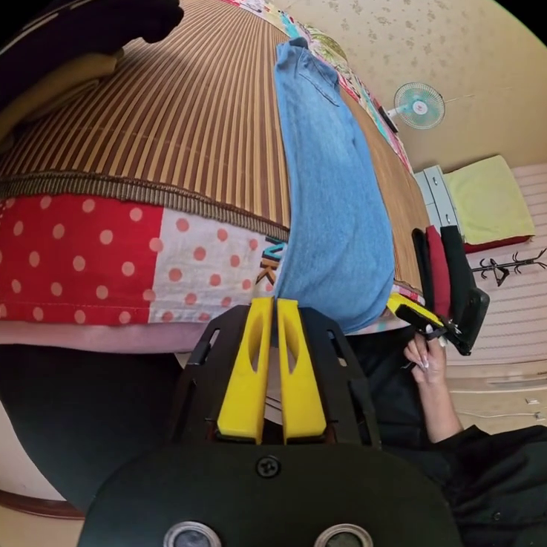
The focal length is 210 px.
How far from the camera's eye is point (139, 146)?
0.141m

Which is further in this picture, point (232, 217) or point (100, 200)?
point (232, 217)

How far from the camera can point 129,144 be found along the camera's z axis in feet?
0.442

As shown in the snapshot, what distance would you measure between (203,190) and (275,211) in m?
0.088

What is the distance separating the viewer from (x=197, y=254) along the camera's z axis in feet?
0.565

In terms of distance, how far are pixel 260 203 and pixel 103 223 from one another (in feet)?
0.495

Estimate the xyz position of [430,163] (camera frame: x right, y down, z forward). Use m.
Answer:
(1.963, -1.485, 2.060)

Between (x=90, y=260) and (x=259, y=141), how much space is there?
0.232 metres

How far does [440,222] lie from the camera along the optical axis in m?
1.993

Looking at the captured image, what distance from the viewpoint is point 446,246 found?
74.6 centimetres

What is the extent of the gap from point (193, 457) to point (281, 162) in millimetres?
307

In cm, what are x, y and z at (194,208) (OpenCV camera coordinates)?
(-6.6, -5.6, 16.8)

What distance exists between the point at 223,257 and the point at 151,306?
77mm

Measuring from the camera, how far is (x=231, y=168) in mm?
205

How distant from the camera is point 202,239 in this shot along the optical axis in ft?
0.571

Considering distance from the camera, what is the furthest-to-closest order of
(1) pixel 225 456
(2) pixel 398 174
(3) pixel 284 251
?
(2) pixel 398 174
(3) pixel 284 251
(1) pixel 225 456

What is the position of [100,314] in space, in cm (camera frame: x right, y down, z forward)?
(-13.3, 2.6, 12.6)

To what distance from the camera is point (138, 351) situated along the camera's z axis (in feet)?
0.514

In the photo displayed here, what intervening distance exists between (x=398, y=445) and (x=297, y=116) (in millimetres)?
796

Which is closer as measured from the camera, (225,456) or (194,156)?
(225,456)

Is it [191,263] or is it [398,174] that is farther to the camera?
[398,174]

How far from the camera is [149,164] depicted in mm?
145

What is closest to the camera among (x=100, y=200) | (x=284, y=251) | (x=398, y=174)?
(x=100, y=200)
